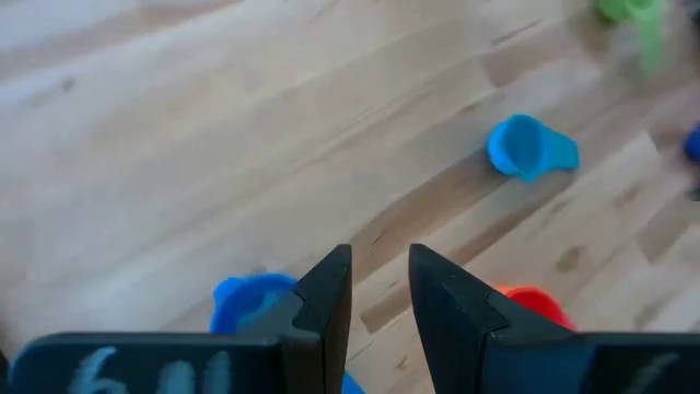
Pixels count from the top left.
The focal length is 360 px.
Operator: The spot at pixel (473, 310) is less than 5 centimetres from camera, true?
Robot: no
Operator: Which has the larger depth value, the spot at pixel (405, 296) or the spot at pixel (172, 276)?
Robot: the spot at pixel (405, 296)
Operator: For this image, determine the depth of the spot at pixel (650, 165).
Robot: around 42.9 centimetres
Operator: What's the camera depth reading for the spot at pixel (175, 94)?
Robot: around 28.8 centimetres
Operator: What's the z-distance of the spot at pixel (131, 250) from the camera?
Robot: around 26.6 centimetres
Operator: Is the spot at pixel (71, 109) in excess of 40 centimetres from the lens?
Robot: no
